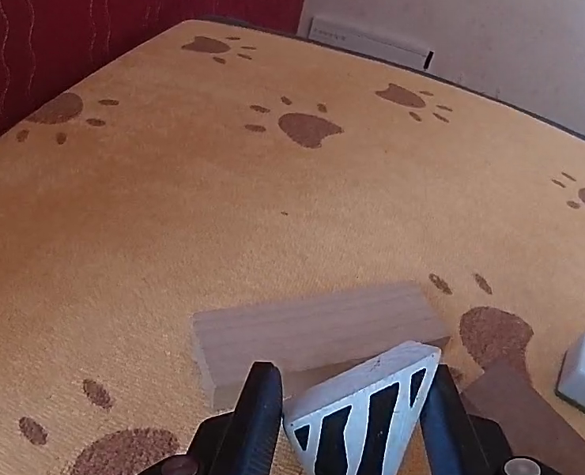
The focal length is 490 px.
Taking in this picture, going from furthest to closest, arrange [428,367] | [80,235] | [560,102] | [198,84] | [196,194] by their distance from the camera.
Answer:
[560,102] → [198,84] → [196,194] → [80,235] → [428,367]

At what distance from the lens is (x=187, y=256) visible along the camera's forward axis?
19.5cm

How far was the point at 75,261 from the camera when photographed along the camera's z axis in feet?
0.593

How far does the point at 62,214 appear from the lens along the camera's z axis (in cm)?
19.9

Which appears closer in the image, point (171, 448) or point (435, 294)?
point (171, 448)

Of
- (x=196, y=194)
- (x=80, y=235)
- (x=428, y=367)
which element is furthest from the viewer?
(x=196, y=194)

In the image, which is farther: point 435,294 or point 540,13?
point 540,13

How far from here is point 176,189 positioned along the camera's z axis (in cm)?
22.7

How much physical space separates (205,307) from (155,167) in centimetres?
9.2

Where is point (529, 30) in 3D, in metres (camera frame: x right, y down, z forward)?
(0.734, -0.670, 1.319)

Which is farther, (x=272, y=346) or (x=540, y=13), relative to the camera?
(x=540, y=13)

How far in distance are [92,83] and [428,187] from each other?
0.228 m

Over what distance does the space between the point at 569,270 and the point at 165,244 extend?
0.208 metres

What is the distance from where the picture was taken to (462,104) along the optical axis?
384 mm

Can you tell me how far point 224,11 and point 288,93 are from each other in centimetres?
38.3

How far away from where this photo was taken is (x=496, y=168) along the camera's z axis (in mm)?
307

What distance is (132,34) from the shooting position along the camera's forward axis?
377mm

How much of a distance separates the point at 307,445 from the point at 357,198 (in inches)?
6.41

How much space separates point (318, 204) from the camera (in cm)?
23.8

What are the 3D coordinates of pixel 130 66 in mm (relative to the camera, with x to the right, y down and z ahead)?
(-120, -123, 326)

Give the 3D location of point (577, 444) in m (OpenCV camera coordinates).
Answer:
(0.098, 0.073, 0.138)

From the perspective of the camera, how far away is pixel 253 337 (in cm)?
15.4

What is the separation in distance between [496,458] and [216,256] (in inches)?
5.60
